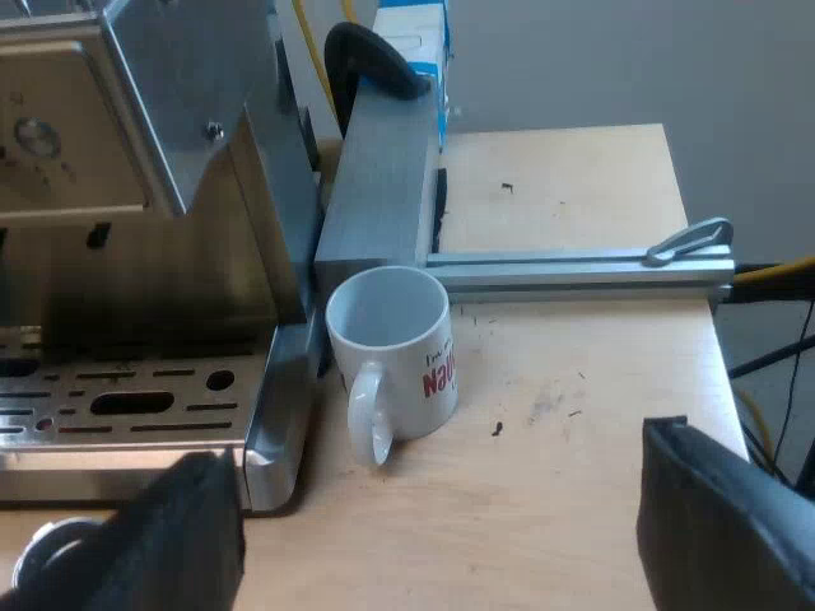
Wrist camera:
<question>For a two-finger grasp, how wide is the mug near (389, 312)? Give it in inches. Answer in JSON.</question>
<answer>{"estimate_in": 3}</answer>
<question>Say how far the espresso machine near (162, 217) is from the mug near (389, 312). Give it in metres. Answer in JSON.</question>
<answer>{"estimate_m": 0.21}</answer>
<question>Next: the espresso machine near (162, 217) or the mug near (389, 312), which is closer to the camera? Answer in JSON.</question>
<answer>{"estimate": "espresso machine"}</answer>
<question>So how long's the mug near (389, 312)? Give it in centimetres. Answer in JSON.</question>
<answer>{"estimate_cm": 12}</answer>
